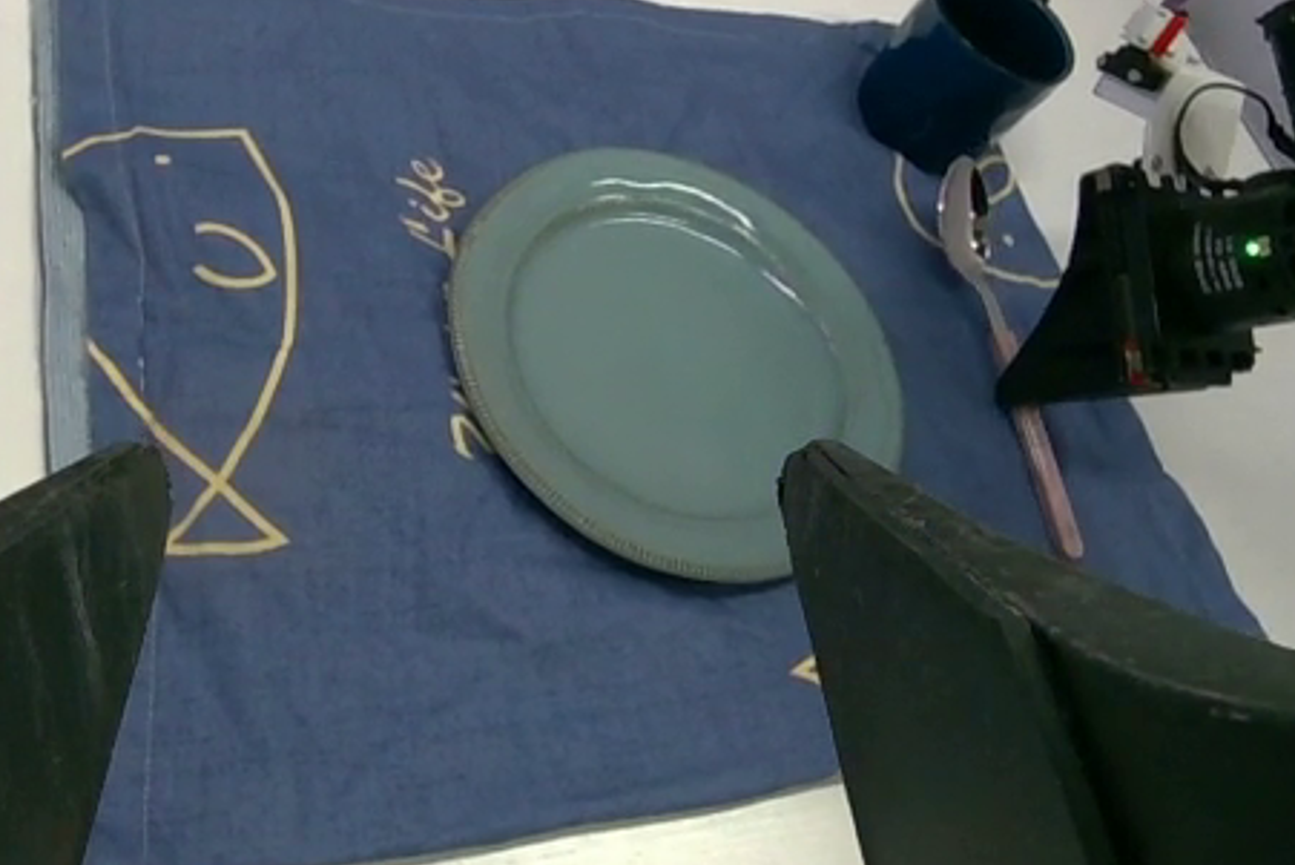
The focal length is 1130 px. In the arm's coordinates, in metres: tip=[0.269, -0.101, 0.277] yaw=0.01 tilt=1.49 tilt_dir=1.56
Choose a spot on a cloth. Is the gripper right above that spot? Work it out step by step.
Cloth: pixel (400, 668)
Where the gripper would land: (251, 825)
Offset right in the image ~ 0.046 m
Offset up in the image ~ 0.056 m
Image right, in the arm's axes = (cos(yaw), sin(yaw)) = (cos(0.01), sin(0.01)) = (1.000, 0.010)
Image up, in the arm's axes = (-sin(yaw), cos(yaw)) = (-0.010, 1.000)
Move = offset right * image right + offset up * image up = 0.046 * (1.000, 0.010) + 0.056 * (-0.010, 1.000) = (0.045, 0.056) m
New position = tip + move = (0.269, -0.101) + (0.045, 0.056) = (0.314, -0.045) m
Length of the move = sqrt(0.045**2 + 0.056**2) = 0.072 m
Lined up (within 0.02 m)? 0.072 >= 0.02, so no
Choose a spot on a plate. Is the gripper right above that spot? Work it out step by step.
Plate: pixel (656, 329)
Where the gripper would land: (251, 825)
Offset right in the image ~ 0.154 m
Offset up in the image ~ 0.219 m
Image right, in the arm's axes = (cos(yaw), sin(yaw)) = (cos(0.01), sin(0.01)) = (1.000, 0.010)
Image up, in the arm's axes = (-sin(yaw), cos(yaw)) = (-0.010, 1.000)
Move = offset right * image right + offset up * image up = 0.154 * (1.000, 0.010) + 0.219 * (-0.010, 1.000) = (0.152, 0.221) m
New position = tip + move = (0.269, -0.101) + (0.152, 0.221) = (0.421, 0.120) m
Length of the move = sqrt(0.152**2 + 0.221**2) = 0.268 m
Lined up (within 0.02 m)? 0.268 >= 0.02, so no
